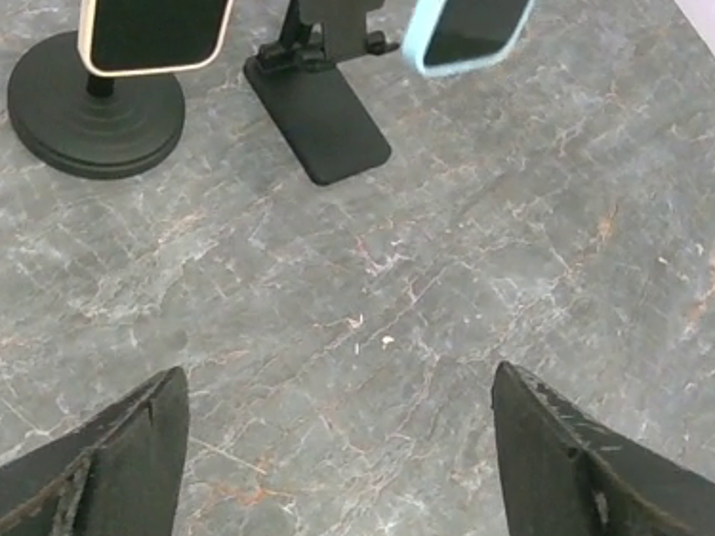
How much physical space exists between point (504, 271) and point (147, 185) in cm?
26.2

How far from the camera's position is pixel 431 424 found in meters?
0.48

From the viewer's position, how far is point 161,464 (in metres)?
0.13

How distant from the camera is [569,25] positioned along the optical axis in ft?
2.34

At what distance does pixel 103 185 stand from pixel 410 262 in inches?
8.40

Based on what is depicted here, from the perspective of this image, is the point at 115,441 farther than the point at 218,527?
No

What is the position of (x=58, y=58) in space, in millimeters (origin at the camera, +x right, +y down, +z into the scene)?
(-195, -137, 488)

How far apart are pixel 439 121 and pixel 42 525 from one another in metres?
0.55

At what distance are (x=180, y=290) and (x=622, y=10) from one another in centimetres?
54.7

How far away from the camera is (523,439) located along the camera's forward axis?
0.12m

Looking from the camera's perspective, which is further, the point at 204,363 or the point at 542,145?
the point at 542,145

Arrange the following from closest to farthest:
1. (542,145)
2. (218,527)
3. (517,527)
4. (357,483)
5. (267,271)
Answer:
(517,527) → (218,527) → (357,483) → (267,271) → (542,145)

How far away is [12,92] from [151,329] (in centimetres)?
17.6

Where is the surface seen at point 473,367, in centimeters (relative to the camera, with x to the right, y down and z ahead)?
(8.0, 6.8, 51.3)

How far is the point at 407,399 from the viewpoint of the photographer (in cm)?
48.6

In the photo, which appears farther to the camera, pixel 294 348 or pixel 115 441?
pixel 294 348

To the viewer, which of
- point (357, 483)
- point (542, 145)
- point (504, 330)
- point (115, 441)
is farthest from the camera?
point (542, 145)

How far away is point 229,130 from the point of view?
0.53 metres

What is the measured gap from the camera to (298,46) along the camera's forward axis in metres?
0.55

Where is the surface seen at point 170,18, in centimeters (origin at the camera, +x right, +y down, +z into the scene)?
(-9.4, -12.5, 37.6)

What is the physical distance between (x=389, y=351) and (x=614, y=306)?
199 millimetres

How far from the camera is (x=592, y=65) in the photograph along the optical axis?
0.70 meters

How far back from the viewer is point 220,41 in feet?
1.33
